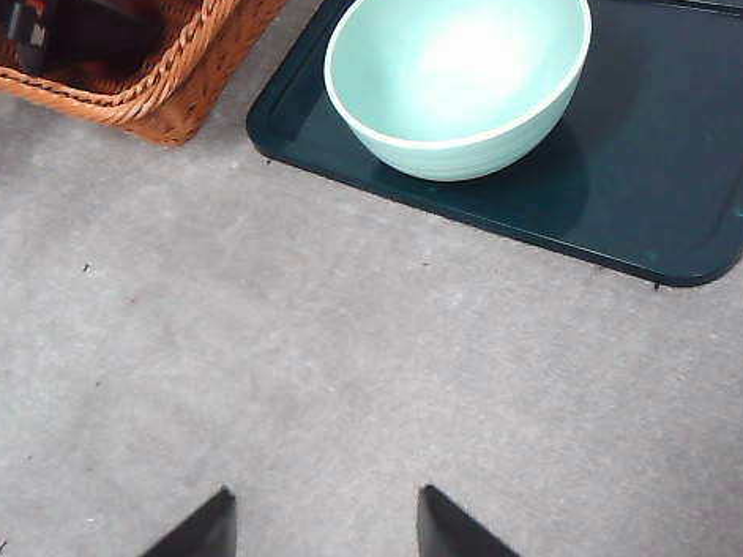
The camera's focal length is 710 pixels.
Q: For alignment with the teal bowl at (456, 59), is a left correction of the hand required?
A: No
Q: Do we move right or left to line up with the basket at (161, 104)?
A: I'm going with left.
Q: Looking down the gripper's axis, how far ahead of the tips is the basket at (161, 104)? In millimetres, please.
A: About 289 mm.
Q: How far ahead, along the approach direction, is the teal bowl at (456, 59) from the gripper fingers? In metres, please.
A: About 0.307 m, forward only.
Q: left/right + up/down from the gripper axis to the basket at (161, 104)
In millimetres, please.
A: Move the gripper 85 mm left and 52 mm up.
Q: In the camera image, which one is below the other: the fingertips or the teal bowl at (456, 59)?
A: In the camera image, the fingertips are below the teal bowl at (456, 59).
